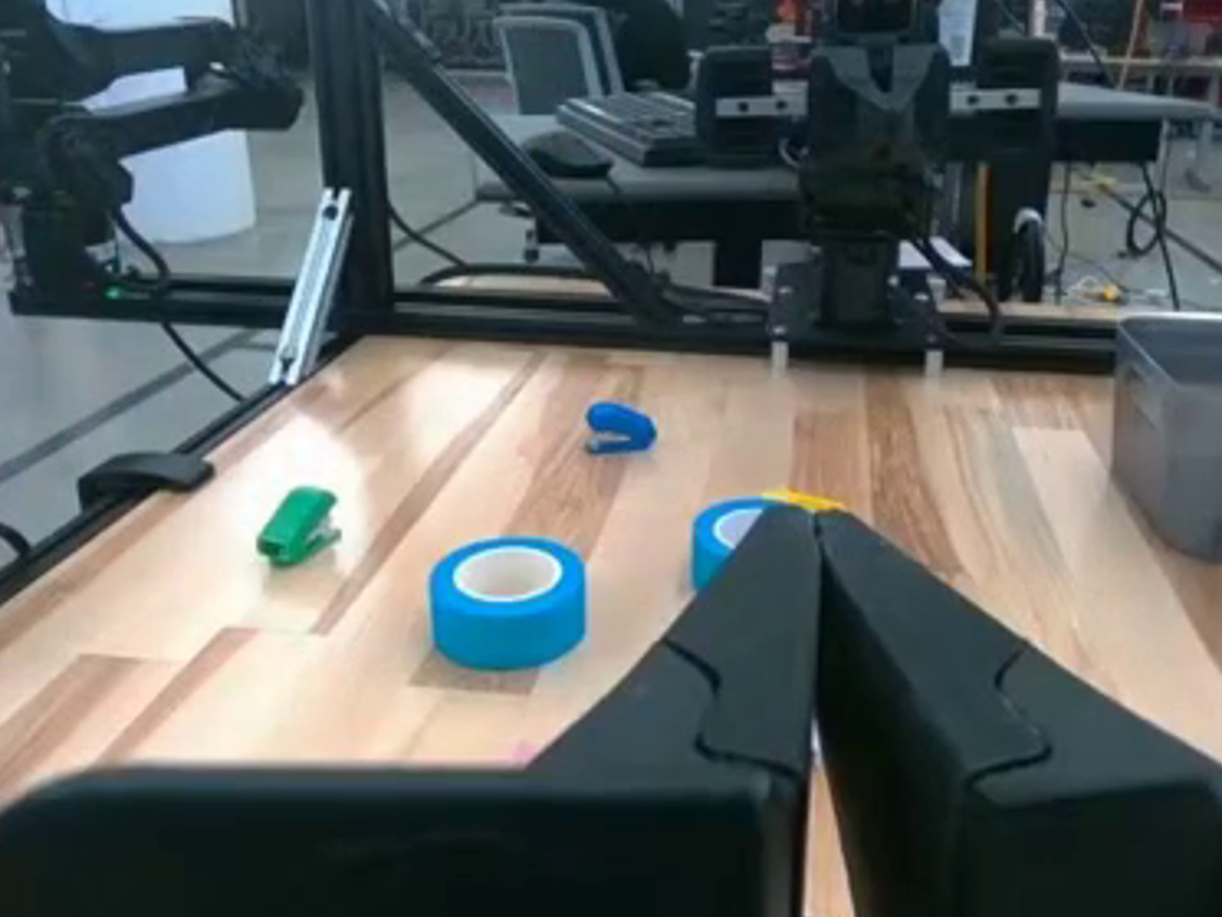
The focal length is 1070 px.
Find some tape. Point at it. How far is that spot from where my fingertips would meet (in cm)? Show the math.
Where the fingertips would meet: at (818, 549), depth ≈ 10.9 cm
Tape: at (507, 580), depth ≈ 43.5 cm
Ahead = object depth - fingertip depth = 43.5 - 10.9 = 32.6 cm
Right of the fingertips ≈ -9.4 cm
Down from the fingertips ≈ 6.8 cm
Straight-line distance = √(ahead² + right² + down²) = √(32.6² + (-9.4)² + 6.8²) = 34.6 cm
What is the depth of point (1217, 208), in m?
3.955
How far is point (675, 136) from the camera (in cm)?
115.4
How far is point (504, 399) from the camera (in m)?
0.669
